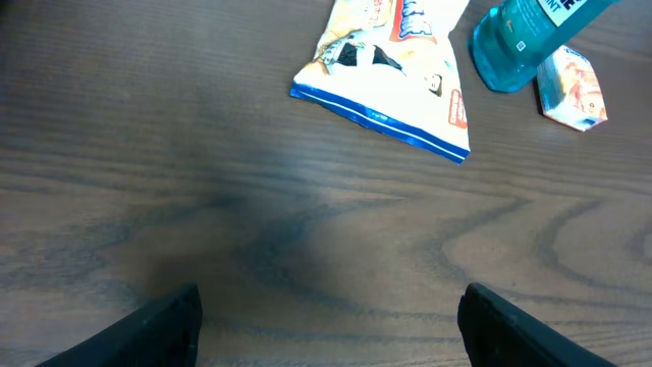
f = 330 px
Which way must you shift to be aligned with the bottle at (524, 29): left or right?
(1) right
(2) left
1
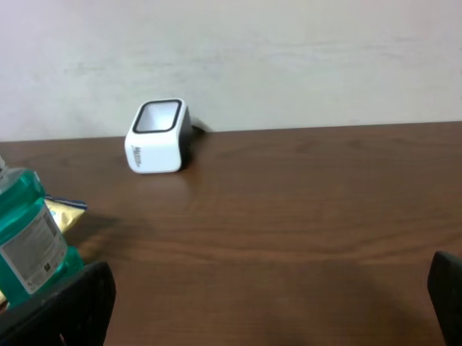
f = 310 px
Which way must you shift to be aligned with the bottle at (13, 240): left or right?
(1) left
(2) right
1
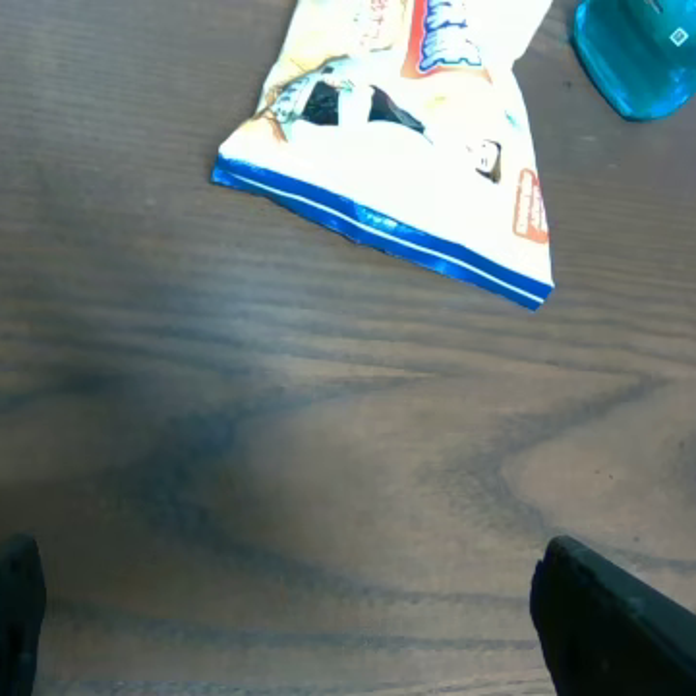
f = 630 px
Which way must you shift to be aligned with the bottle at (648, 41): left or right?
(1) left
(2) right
2
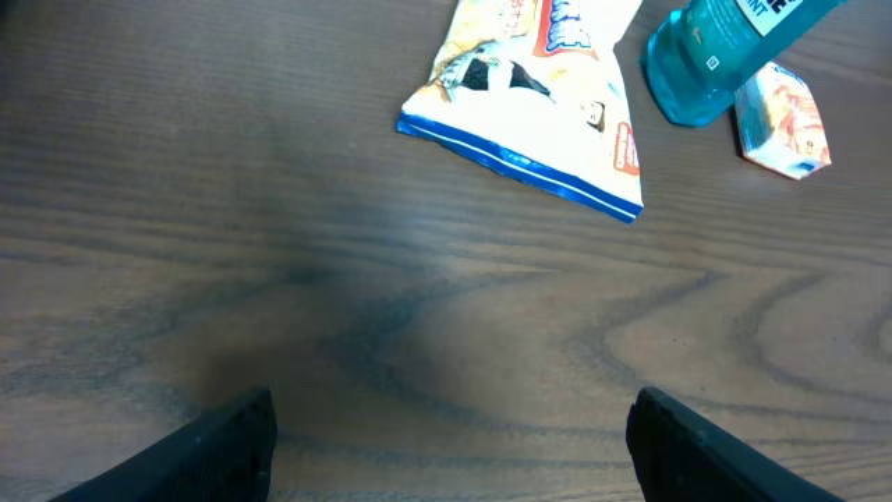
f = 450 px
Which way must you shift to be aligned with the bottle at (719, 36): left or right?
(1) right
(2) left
1
